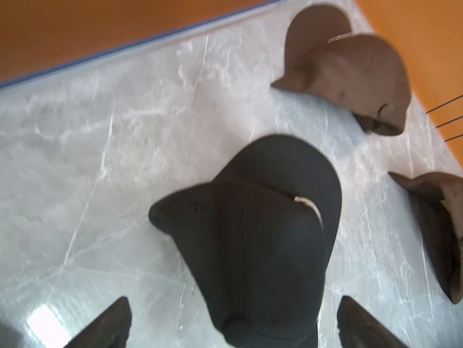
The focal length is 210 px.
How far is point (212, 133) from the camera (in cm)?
24.6
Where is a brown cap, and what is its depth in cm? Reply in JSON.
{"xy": [349, 69], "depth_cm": 23.5}
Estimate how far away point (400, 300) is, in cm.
29.7
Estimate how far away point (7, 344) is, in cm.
14.8
